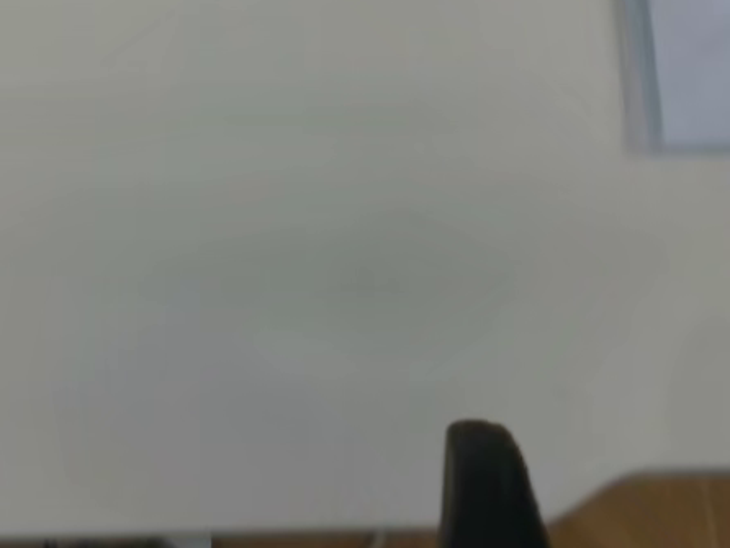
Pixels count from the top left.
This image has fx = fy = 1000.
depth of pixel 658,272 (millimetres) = 500
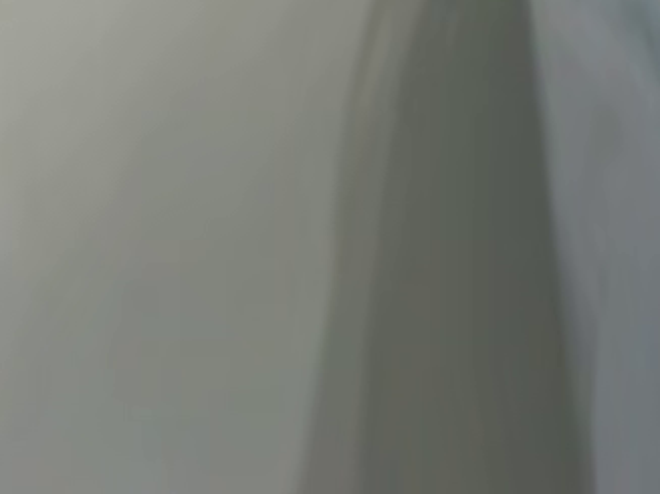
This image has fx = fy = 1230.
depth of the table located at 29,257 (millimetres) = 258
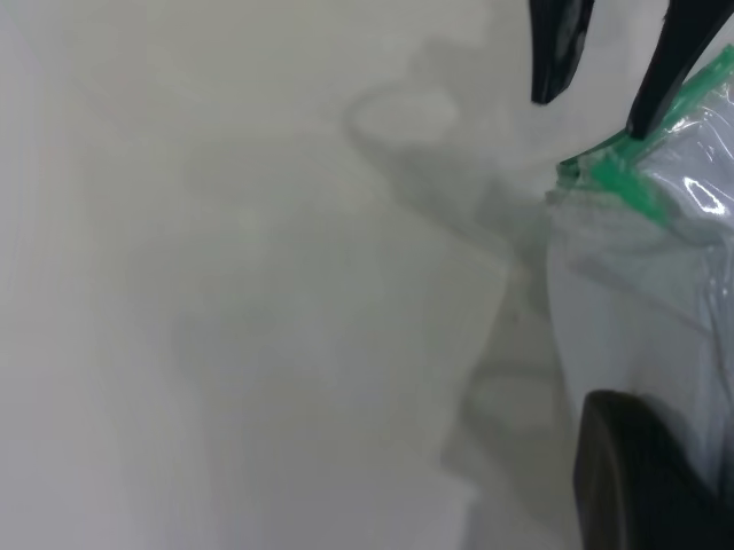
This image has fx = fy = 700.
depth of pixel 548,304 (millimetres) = 307
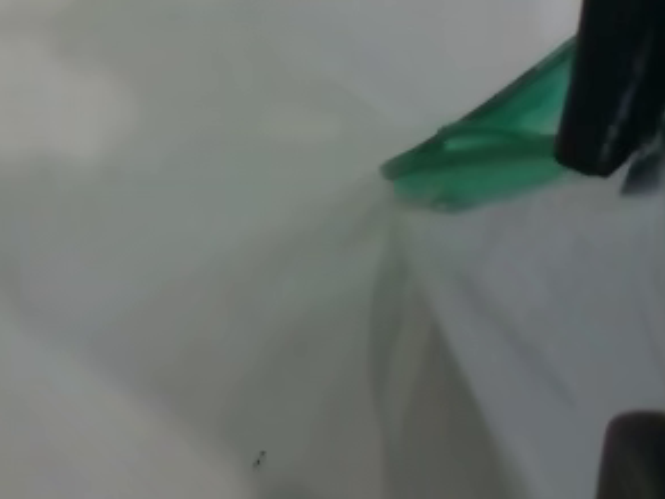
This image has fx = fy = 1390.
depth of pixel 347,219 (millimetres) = 309
